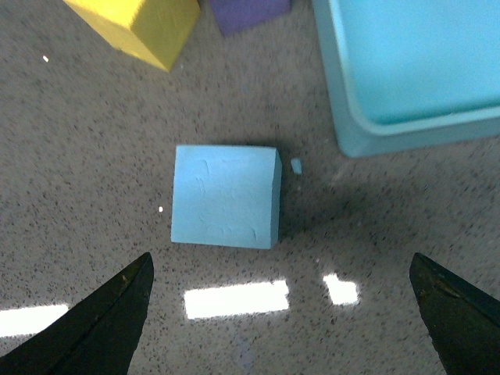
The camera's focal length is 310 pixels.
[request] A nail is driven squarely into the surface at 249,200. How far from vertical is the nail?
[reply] 1°
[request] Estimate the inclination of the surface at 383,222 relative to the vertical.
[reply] 90°
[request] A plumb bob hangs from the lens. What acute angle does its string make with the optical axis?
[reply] 11°
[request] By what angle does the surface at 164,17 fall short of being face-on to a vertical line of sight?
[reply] 89°
